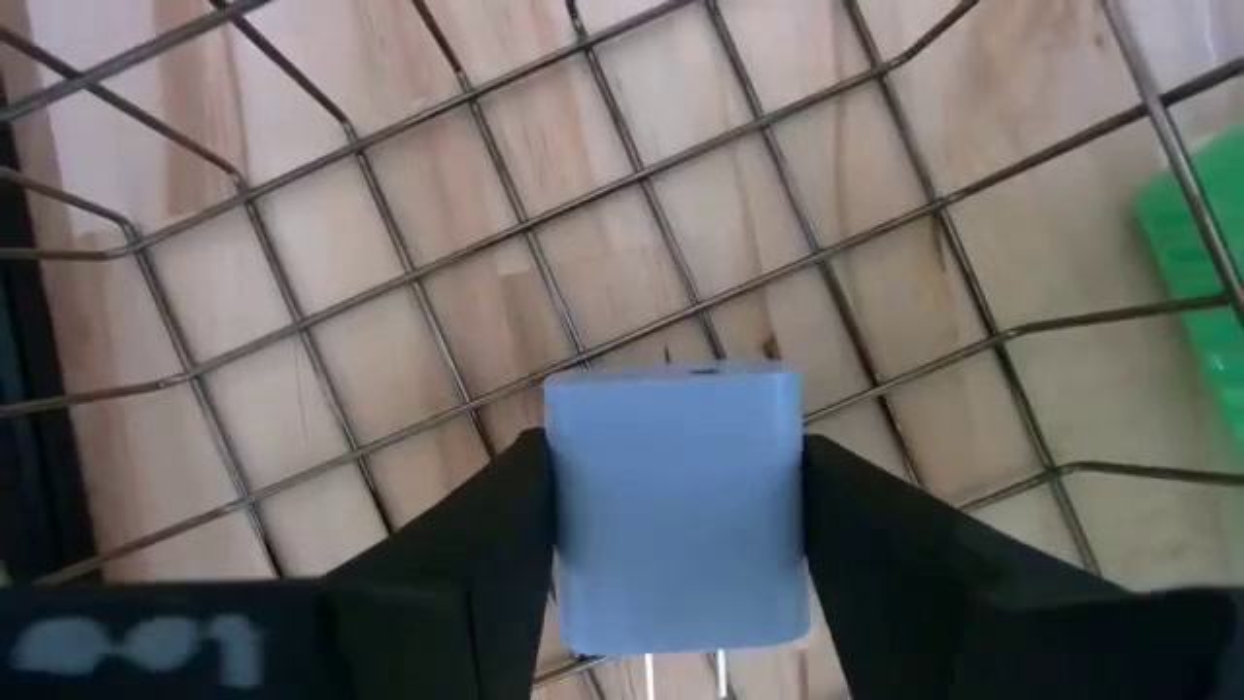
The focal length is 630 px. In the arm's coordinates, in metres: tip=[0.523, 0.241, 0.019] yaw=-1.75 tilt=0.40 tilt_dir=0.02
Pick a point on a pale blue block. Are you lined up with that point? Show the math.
Pale blue block: at (677, 494)
Spot straight below the gripper: (684, 466)
Error right in the picture ≈ -0.002 m
Error up in the picture ≈ -0.002 m
Picture right, in the arm's axes = (cos(yaw), sin(yaw)) = (cos(-1.75), sin(-1.75)) = (-0.178, -0.984)
Picture up, in the arm's axes = (-sin(yaw), cos(yaw)) = (0.984, -0.178)
Move = error right × picture right + error up × picture up = -0.002 × (-0.178, -0.984) + (-0.002) × (0.984, -0.178) = (-0.002, 0.002) m
Goal = tip + move = (0.523, 0.241) + (-0.002, 0.002) = (0.521, 0.243) m
Distance to move = √((-0.002)² + 0.002²) = 0.003 m
Lined up (within 0.02 m)? 0.003 < 0.02, so yes
